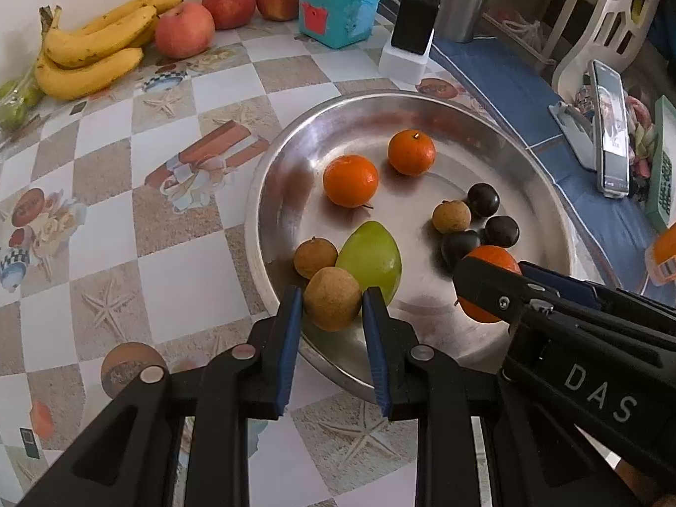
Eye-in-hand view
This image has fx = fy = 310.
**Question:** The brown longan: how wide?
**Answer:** 2.5 cm

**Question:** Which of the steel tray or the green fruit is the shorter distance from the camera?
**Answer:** the green fruit

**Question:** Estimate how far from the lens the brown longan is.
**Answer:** 11.8 cm

